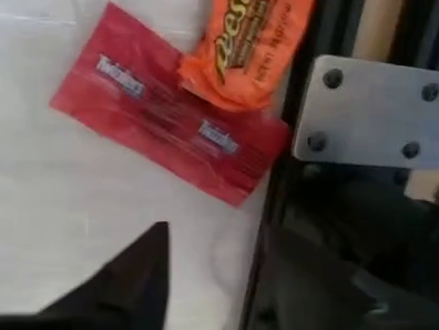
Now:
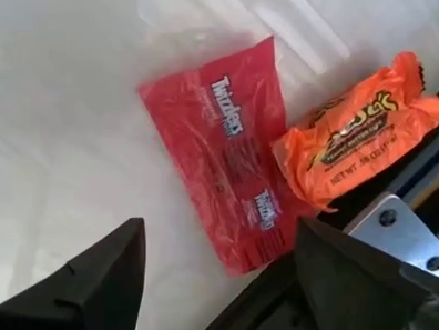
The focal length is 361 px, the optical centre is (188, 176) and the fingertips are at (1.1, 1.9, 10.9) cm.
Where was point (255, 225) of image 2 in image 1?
[219, 153]
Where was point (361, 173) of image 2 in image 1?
[281, 55]
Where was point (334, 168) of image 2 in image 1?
[251, 66]
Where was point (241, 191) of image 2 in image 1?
[182, 133]
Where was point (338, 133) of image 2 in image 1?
[222, 36]
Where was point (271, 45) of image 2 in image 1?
[120, 8]
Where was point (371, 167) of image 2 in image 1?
[286, 44]
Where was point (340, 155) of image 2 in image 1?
[248, 52]
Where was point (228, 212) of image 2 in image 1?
[189, 155]
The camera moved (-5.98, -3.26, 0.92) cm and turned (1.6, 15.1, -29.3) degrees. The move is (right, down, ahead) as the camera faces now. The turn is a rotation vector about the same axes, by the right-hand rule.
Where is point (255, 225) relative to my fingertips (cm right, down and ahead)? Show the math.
Match in image 1: (219, 153)
Lens distortion: small
With the camera's turn undone = (219, 153) rotated by (-1.6, -15.1, 29.3) degrees = (132, 157)
Disparity in x = 132 - 255 = -123 px
Pixels from centre = 132 - 188 = -56 px
Depth = (focal length * move right - pixels from centre * move ahead) / disparity = (361 * (-5.98) - (-56) * 0.92) / (-123) = (-2158.78 - (-51.52)) / (-123) = -2107.26 / (-123) = 17.1 cm
Right of the camera = (x - centre x) * depth / focal length = (255 - 188) * 17.1 / 361 = 3.2 cm
Down from the camera = (y - centre y) * depth / focal length = (225 - 176) * 17.1 / 361 = 2.3 cm
From the fingertips = (right, down, depth) - fingertips = (3.2, 2.3, 17.1) - (1.1, 1.9, 10.9) = (2.1, 0.4, 6.2) cm
Between the fingers? no
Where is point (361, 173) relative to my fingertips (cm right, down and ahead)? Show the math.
Match in image 1: (281, 55)
Lens distortion: small
With the camera's turn undone = (281, 55) rotated by (-1.6, -15.1, 29.3) degrees = (229, 106)
Disparity in x = 229 - 361 = -132 px
Pixels from centre = 229 - 188 = 41 px
Depth = (focal length * move right - pixels from centre * move ahead) / disparity = (361 * (-5.98) - 41 * 0.92) / (-132) = (-2158.78 - 37.72) / (-132) = -2196.5 / (-132) = 16.6 cm
Right of the camera = (x - centre x) * depth / focal length = (361 - 188) * 16.6 / 361 = 8.0 cm
Down from the camera = (y - centre y) * depth / focal length = (173 - 176) * 16.6 / 361 = -0.1 cm
From the fingertips = (right, down, depth) - fingertips = (8.0, -0.1, 16.6) - (1.1, 1.9, 10.9) = (6.9, -2.0, 5.7) cm
Between the fingers? no
